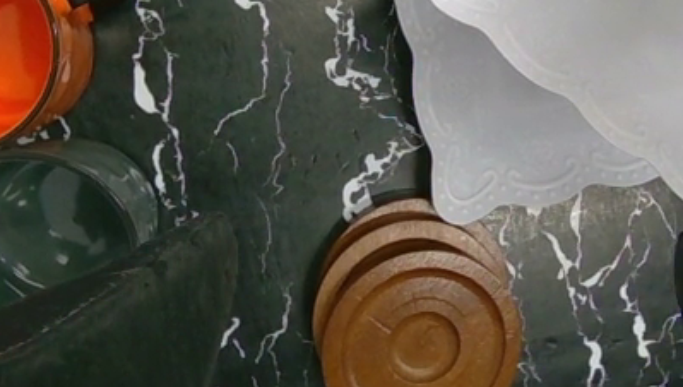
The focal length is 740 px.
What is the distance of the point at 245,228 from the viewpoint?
1.373 ft

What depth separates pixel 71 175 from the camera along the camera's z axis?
39.6 centimetres

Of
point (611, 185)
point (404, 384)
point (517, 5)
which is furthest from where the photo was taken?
point (611, 185)

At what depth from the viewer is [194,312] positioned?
0.135 meters

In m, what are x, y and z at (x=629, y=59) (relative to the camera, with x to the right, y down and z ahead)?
(0.116, -0.054, 0.281)

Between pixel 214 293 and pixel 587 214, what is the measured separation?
1.111 ft

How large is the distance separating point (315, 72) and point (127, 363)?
310mm

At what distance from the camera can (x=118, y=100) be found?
1.314ft

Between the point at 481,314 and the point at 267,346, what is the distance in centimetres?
12.1

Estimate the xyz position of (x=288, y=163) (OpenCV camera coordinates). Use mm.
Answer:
(-27, -17, 414)

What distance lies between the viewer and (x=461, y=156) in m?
0.403

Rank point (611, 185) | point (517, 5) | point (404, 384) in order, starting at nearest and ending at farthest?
1. point (517, 5)
2. point (404, 384)
3. point (611, 185)

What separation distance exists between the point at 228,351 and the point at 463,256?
0.140 metres

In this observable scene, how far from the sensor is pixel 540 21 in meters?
0.270

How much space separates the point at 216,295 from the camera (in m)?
0.146

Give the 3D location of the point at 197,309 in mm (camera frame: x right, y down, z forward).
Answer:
(-24, 20, 137)

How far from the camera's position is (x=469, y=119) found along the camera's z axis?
0.401 metres

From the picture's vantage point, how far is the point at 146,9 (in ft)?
1.290

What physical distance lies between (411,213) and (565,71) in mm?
154

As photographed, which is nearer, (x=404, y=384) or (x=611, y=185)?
(x=404, y=384)

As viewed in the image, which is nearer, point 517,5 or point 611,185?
point 517,5

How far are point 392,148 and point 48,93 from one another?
0.179 meters
